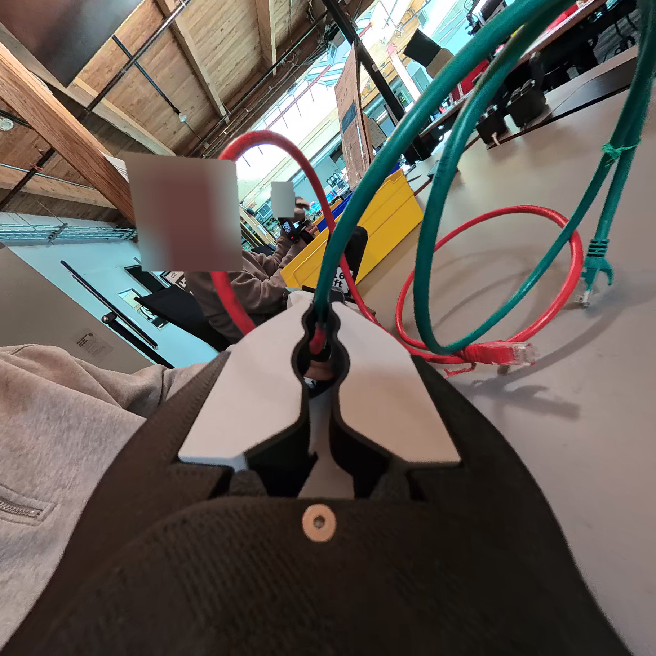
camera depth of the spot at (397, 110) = 146 centimetres
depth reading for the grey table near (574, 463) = 13 centimetres
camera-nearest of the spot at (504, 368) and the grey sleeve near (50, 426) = The spot at (504, 368)
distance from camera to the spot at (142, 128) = 400 centimetres
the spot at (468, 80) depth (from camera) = 226 centimetres
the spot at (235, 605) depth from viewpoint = 4 centimetres
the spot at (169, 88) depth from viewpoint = 403 centimetres
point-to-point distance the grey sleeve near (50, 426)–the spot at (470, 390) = 37 centimetres
